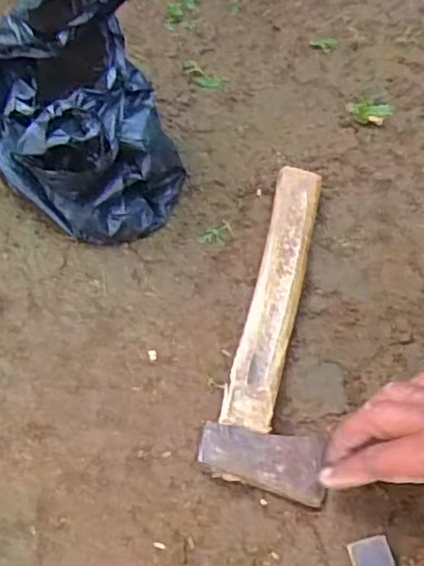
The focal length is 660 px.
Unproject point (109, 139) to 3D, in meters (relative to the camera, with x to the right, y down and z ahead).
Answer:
(-0.079, -0.112, 0.508)

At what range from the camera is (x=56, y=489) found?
0.461 metres

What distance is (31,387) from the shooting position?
50.2 centimetres

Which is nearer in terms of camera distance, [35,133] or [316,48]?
[35,133]

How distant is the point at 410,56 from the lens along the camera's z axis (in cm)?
68.0

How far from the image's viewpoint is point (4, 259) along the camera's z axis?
0.559m

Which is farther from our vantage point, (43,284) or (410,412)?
(43,284)

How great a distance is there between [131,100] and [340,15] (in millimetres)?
311

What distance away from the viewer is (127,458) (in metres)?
0.468

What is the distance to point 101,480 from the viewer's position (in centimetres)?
46.2

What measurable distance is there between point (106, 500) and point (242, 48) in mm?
485

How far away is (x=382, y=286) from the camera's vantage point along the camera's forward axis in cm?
53.5

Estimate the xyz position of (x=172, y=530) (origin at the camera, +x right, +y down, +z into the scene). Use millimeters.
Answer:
(-27, 165, 442)

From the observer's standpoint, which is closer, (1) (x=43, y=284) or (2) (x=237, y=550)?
(2) (x=237, y=550)

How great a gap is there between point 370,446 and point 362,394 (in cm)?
7.9

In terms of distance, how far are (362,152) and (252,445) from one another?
0.995ft

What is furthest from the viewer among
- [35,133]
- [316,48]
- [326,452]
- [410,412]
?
[316,48]

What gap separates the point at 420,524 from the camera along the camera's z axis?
1.452 ft

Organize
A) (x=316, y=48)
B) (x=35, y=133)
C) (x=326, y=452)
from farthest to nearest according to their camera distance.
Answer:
(x=316, y=48)
(x=35, y=133)
(x=326, y=452)

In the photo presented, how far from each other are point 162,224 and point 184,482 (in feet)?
0.723

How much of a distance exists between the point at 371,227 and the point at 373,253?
0.089 feet

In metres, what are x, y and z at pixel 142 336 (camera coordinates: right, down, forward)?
(-0.055, 0.042, 0.521)

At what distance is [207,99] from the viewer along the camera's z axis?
0.653 meters
